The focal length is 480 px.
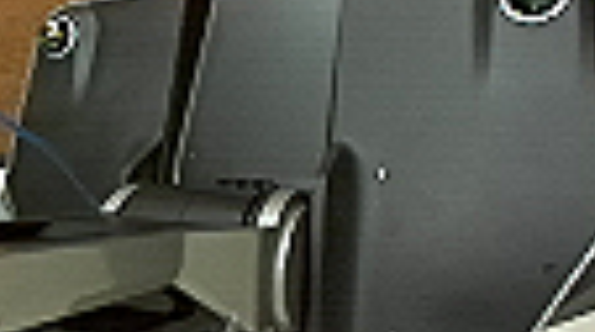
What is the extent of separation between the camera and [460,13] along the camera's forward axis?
429mm

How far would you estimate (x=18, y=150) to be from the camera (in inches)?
23.73

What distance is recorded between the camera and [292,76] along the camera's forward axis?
515mm

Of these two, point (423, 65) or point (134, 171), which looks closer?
point (423, 65)

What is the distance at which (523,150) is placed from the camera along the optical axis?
0.399 meters

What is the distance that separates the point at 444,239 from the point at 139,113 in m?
0.356

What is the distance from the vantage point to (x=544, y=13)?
1.309 feet

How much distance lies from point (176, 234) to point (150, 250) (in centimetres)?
2.6

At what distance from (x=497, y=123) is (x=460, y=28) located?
0.094m

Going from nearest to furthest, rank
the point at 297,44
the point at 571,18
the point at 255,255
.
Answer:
the point at 255,255, the point at 571,18, the point at 297,44

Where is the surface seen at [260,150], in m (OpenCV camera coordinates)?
(-0.039, -0.017, 0.508)

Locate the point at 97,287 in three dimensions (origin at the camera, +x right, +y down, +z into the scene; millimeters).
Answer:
(-93, 56, 229)

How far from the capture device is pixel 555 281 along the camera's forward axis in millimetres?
382

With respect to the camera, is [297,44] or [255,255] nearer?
[255,255]

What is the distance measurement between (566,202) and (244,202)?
26.0 centimetres

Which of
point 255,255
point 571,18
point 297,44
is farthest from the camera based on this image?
point 297,44

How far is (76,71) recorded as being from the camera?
0.588 meters

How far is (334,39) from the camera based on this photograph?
506 mm

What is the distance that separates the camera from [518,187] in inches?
15.66

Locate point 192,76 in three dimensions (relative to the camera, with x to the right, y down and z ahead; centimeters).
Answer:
(-12.2, -10.5, 55.2)

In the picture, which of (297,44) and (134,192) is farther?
(297,44)

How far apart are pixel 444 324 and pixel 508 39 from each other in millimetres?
252

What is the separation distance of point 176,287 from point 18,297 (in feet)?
0.341
